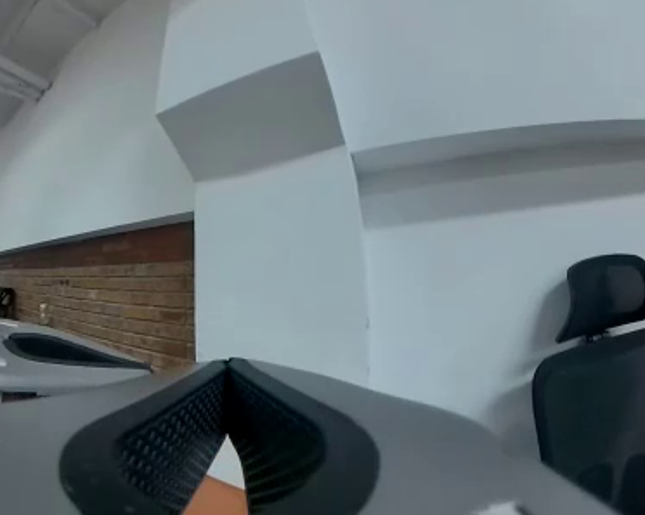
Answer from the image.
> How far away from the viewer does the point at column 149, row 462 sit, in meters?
0.053 m
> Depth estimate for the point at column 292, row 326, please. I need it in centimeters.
54.9 cm
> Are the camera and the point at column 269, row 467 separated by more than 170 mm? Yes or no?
No
